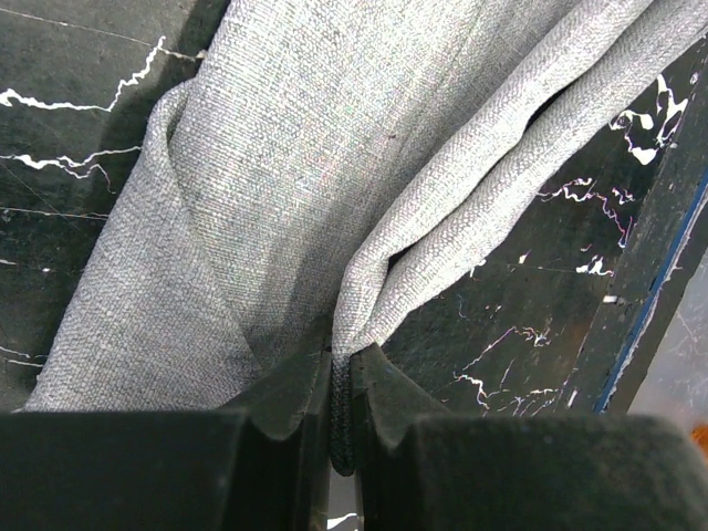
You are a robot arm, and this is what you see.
**Question:** is pixel (66,77) closer than 7 inches to the camera
[a] No
[b] Yes
**Answer:** b

**Question:** which one closer to camera, pixel (621,230) or pixel (306,301)?
[a] pixel (621,230)
[b] pixel (306,301)
**Answer:** b

**Question:** How far from the camera would you say pixel (538,237) is?
[a] 8.8 inches
[b] 5.4 inches
**Answer:** a

**Question:** Report the depth value at pixel (539,127).
[a] 5.2 inches
[b] 3.0 inches
**Answer:** a

**Question:** Please report the distance between the lens and pixel (666,74).
[a] 21.3 inches
[b] 14.1 inches
[c] 9.3 inches
[d] 6.2 inches
**Answer:** c

**Question:** Could you work out the distance between pixel (666,74) and pixel (306,301)?
[a] 8.7 inches
[b] 6.1 inches
**Answer:** a

